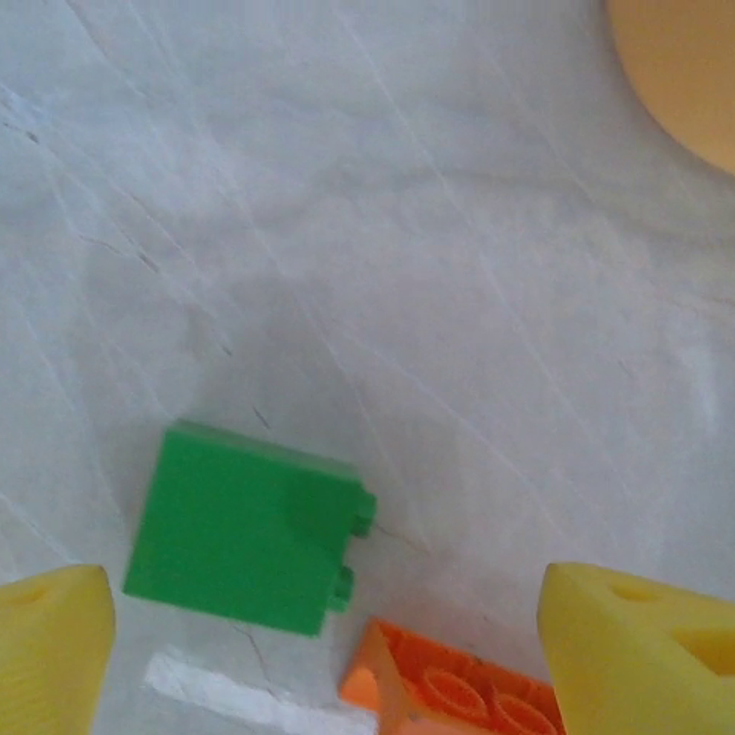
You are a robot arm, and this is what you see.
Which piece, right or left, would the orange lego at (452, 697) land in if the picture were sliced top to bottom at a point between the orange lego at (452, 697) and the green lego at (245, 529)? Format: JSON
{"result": "right"}
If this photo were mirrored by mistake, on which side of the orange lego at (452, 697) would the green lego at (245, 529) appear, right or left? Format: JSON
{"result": "right"}
